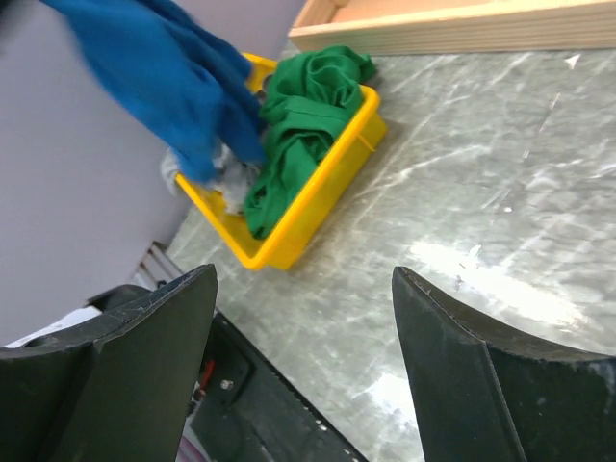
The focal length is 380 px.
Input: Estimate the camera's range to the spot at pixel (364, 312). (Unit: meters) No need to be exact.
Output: 0.39 m.
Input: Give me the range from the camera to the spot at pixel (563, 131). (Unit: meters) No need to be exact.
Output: 0.33 m.
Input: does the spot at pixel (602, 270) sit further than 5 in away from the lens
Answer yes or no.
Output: Yes.
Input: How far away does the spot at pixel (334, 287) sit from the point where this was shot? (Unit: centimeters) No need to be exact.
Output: 42 cm.
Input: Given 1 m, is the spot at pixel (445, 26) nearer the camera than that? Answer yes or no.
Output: Yes.
